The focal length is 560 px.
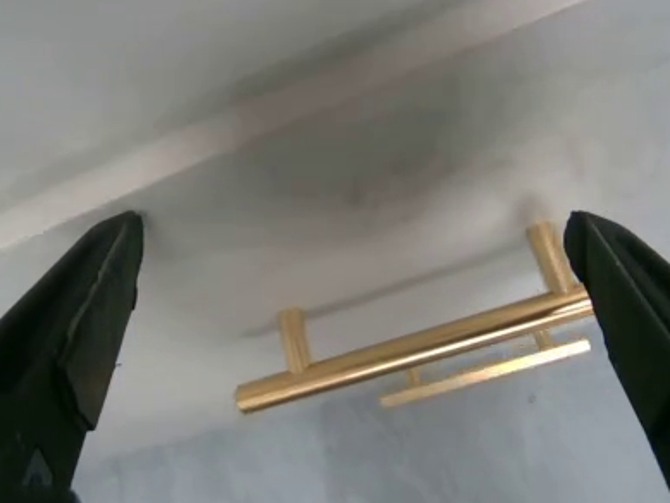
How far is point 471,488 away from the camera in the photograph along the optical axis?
0.618 m

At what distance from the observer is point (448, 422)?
64.0cm

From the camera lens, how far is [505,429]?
2.031 feet

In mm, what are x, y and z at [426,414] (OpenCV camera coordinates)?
(104, 186, 650)

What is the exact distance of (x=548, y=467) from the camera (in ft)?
1.957

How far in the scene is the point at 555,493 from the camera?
23.24 inches

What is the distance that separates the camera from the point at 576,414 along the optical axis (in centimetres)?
59.8

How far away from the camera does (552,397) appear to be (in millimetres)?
608

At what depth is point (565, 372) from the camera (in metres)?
0.606

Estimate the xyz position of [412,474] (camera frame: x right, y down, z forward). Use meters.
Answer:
(0.088, 0.254, 0.646)

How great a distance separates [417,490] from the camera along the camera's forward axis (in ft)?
2.100

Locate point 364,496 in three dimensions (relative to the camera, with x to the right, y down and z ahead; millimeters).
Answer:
(34, 287, 661)
